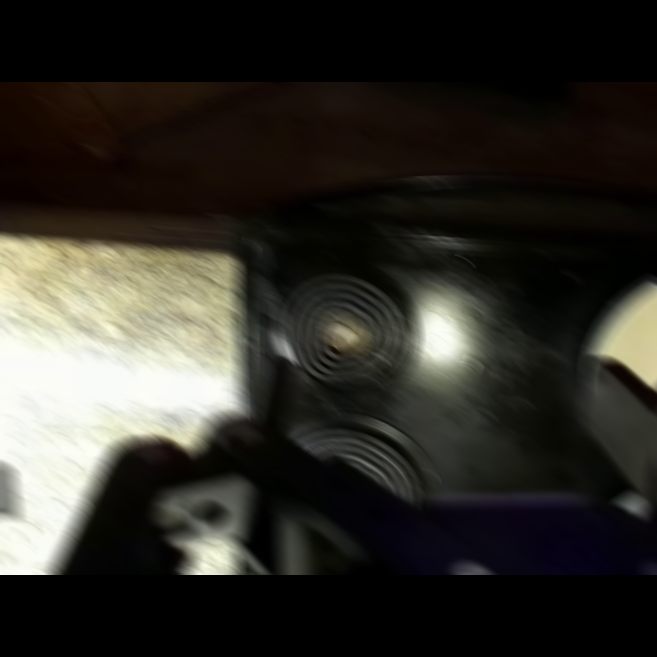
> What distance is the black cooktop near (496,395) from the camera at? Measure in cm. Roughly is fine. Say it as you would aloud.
Seventy-two centimetres
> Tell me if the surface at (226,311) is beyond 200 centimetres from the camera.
No
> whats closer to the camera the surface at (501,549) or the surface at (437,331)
The surface at (501,549)
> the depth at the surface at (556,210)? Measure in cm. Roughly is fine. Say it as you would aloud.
Seventy-one centimetres
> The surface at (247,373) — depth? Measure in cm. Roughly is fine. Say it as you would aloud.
Seventy-five centimetres
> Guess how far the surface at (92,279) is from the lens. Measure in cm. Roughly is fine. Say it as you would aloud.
Seventy-eight centimetres
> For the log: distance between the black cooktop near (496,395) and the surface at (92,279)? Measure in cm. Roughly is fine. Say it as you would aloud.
Fifty-nine centimetres
